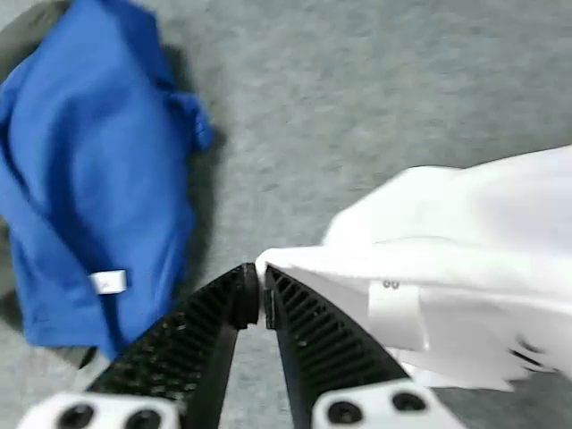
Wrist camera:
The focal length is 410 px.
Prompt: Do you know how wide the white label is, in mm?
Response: 14

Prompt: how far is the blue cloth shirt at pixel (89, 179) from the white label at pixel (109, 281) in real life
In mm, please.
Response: 63

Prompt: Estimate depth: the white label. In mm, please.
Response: 243

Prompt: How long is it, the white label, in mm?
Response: 20

